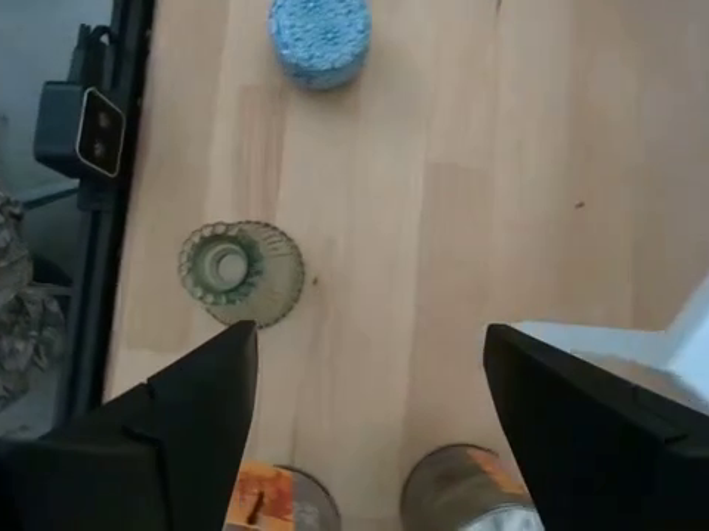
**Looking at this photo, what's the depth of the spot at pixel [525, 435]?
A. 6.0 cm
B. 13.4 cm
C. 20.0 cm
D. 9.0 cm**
D

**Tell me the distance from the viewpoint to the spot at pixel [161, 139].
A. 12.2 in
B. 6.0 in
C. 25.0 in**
A

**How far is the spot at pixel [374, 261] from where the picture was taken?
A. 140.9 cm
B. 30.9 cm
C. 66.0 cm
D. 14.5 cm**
B

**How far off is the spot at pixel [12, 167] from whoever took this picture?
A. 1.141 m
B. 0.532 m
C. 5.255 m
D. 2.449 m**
A

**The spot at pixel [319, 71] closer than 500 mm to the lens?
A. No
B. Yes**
B

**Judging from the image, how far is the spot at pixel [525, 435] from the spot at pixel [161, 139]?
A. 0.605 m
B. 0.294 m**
B

